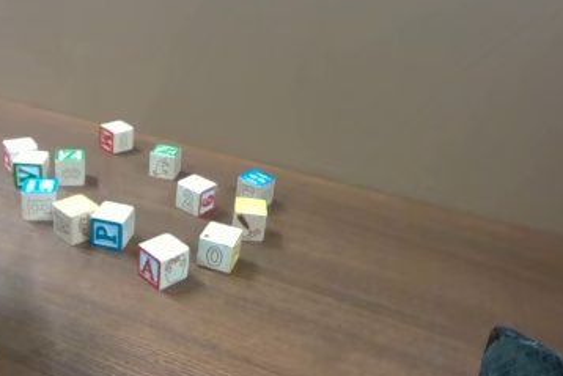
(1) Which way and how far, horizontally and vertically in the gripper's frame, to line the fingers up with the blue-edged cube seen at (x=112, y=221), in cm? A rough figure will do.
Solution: left: 11 cm / down: 15 cm
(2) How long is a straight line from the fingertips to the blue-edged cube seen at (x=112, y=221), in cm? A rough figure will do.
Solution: approximately 36 cm
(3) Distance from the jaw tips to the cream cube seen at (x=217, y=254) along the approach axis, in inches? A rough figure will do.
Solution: approximately 11 in
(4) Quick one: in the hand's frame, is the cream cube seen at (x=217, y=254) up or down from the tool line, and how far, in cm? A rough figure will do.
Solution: down: 17 cm
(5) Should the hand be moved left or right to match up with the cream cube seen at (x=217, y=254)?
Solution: left
